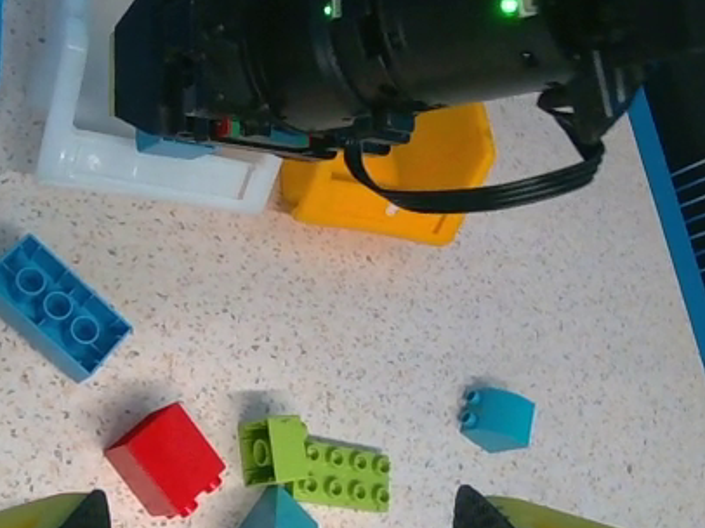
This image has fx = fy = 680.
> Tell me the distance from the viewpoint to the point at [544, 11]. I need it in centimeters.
It's about 16.8 cm away.
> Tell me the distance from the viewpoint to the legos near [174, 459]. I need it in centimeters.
It's about 28.9 cm away.
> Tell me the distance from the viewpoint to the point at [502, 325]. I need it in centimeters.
It's about 50.7 cm away.
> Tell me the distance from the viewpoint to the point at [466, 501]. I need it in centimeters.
It's about 9.1 cm away.
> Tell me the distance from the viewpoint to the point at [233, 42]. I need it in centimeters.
It's about 22.6 cm away.
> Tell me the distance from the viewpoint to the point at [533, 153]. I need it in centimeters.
It's about 61.2 cm away.
